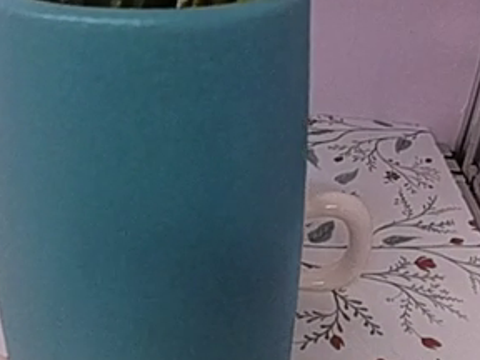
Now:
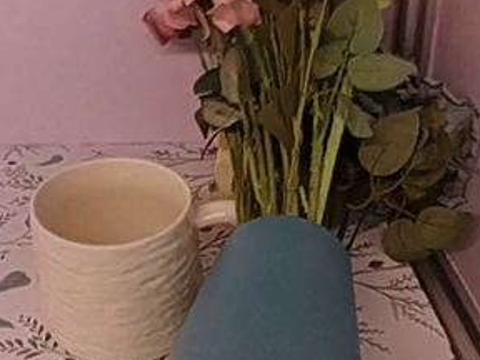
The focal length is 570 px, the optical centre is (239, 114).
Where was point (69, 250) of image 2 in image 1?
hidden
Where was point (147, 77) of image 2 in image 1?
hidden
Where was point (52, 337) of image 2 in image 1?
hidden
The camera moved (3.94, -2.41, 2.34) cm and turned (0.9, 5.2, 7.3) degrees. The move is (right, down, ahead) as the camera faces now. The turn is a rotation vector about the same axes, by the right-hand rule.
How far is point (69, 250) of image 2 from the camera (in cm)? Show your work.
In image 1: hidden, so can't triangulate
Depth by eye: about 26.4 cm
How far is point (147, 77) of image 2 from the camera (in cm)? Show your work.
In image 1: hidden, so can't triangulate
Depth by eye: about 51.1 cm
